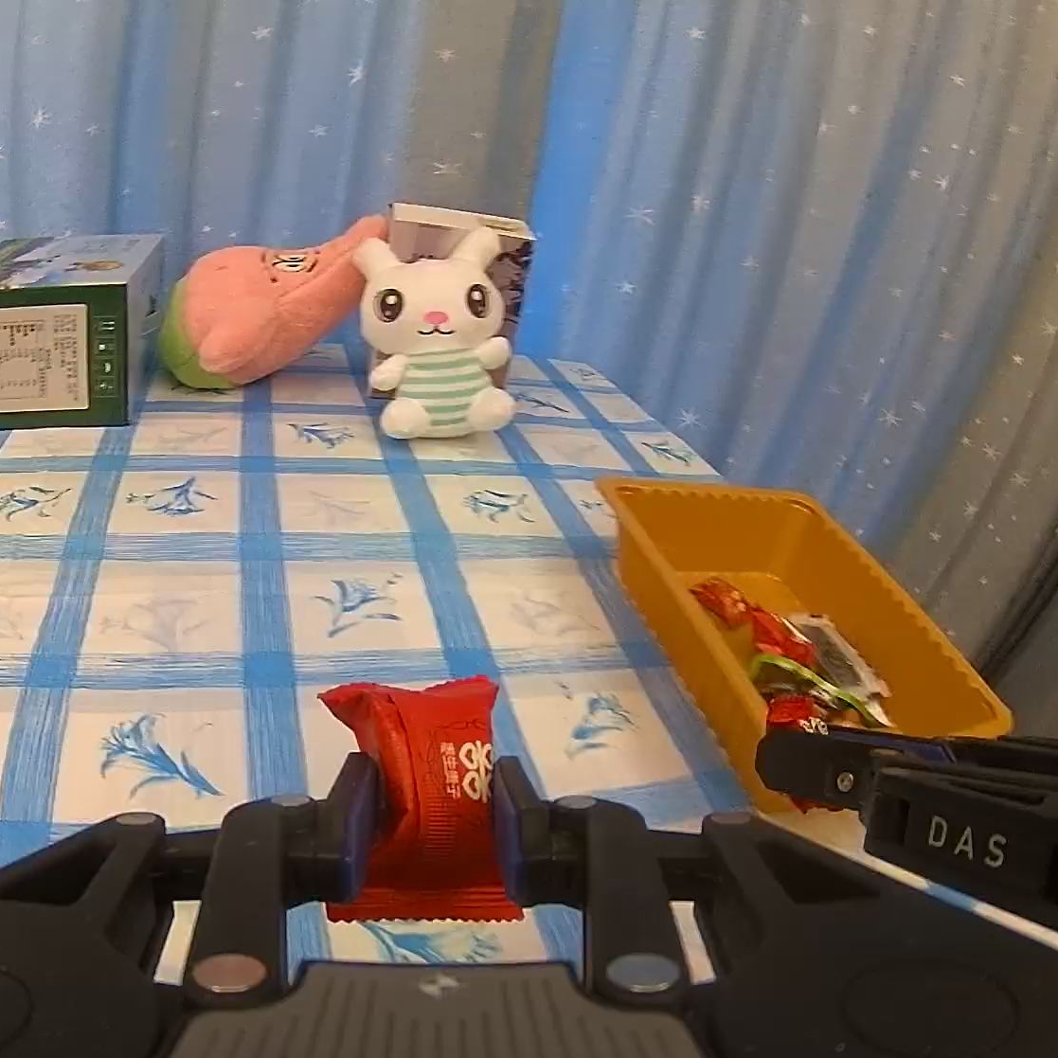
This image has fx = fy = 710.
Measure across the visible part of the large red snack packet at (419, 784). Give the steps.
Physical size ≈ 5.2 cm
Opposite edges: (417, 689), (424, 920)
Size in the image = sqrt((424 - 417)^2 + (920 - 689)^2) = 231 px
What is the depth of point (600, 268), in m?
0.845
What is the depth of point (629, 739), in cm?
38.4
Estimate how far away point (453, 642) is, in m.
0.424
